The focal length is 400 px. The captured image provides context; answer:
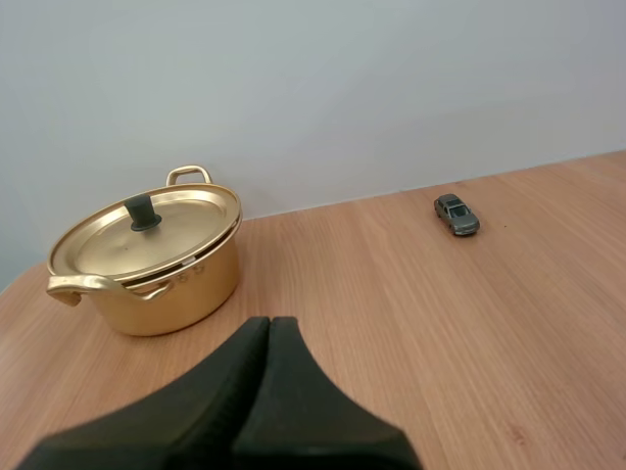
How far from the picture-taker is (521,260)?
1.144 feet

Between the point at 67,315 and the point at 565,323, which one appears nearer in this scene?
the point at 565,323

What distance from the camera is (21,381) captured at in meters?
0.33

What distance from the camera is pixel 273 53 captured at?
41.2 centimetres

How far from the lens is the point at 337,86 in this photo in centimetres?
43.3

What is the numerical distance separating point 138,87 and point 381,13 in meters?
0.26

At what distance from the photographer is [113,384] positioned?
0.30m

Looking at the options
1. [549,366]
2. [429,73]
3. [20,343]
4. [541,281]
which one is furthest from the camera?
[429,73]

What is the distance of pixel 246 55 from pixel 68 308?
0.32 m

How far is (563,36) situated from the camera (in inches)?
16.69

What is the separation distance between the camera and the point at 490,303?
0.31 metres

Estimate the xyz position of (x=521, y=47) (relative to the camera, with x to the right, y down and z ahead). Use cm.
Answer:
(22.7, -20.5, 42.7)

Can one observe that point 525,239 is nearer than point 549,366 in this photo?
No

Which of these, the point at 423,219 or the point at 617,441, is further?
the point at 423,219

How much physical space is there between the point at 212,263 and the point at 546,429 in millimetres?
255

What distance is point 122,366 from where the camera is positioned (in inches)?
12.64

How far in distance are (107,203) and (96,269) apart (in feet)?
0.66

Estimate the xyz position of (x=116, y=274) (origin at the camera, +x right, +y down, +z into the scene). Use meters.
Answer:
(-0.148, 0.030, 0.300)

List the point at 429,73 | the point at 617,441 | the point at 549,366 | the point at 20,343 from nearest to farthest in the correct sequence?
the point at 617,441 < the point at 549,366 < the point at 20,343 < the point at 429,73

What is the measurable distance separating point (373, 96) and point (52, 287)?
0.35 metres

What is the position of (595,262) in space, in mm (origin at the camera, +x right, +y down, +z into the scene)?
(238, 23, 329)

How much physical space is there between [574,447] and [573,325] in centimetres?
9.5

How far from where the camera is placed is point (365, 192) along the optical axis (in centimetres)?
50.1
